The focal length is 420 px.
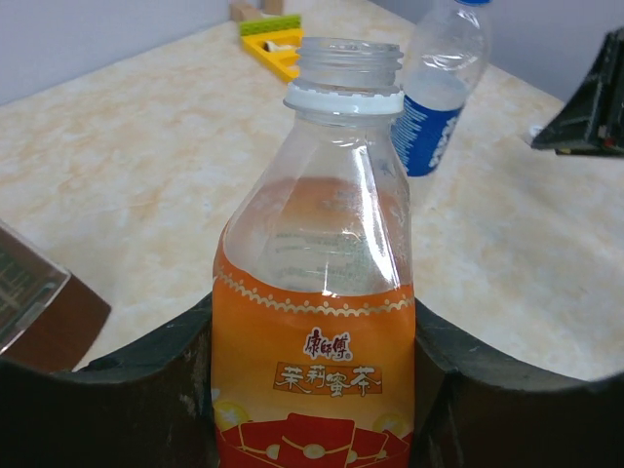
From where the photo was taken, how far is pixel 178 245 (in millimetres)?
409

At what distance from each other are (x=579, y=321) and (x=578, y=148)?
0.533 feet

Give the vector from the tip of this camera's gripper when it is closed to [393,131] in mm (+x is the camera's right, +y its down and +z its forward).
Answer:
(72, -111, 227)

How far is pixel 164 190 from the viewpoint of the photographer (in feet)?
1.472

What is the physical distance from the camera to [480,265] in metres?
0.419

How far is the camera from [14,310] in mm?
278

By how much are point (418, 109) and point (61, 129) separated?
1.353ft

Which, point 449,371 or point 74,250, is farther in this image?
point 74,250

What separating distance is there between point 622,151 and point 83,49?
62.1 centimetres

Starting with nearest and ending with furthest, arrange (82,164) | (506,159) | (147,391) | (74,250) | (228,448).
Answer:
(147,391)
(228,448)
(74,250)
(82,164)
(506,159)

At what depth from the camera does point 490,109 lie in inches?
22.63

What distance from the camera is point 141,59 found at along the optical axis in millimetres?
589

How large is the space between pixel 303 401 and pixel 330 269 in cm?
3.1

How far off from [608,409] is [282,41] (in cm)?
65.9

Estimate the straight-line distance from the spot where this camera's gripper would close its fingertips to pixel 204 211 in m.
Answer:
0.311

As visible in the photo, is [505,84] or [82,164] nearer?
[82,164]

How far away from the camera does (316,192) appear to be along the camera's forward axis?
0.337 feet

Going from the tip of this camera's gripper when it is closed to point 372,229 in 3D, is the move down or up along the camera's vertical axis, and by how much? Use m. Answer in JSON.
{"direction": "up", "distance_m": 0.020}

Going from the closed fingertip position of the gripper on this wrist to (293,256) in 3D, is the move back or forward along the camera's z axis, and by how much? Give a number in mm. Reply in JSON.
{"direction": "back", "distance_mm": 48}

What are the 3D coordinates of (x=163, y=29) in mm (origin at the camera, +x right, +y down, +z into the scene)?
(-215, -296, 606)

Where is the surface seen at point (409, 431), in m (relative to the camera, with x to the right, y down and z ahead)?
(0.023, 0.047, 0.101)

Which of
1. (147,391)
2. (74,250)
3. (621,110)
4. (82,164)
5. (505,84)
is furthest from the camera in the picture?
(505,84)

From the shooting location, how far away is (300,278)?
0.100 m

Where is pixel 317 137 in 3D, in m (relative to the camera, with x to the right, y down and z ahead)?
(0.001, -0.023, 0.103)

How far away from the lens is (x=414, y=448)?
0.094 meters

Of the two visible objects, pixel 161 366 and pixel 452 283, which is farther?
pixel 452 283

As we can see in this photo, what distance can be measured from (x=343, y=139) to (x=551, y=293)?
0.386m
